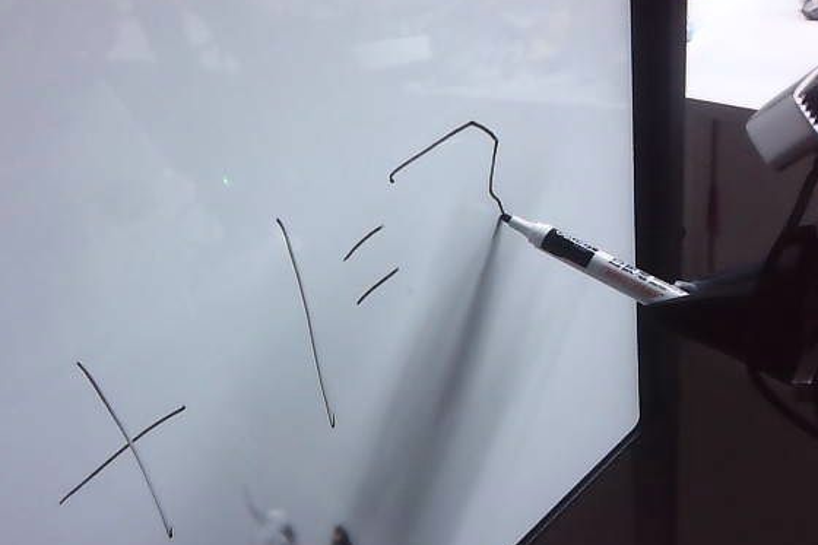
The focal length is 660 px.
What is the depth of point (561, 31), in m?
0.372
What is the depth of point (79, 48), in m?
0.226
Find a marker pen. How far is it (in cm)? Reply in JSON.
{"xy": [646, 288], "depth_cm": 34.4}
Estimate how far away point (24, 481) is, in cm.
26.3
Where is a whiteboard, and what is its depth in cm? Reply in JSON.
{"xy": [120, 103], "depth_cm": 23.9}
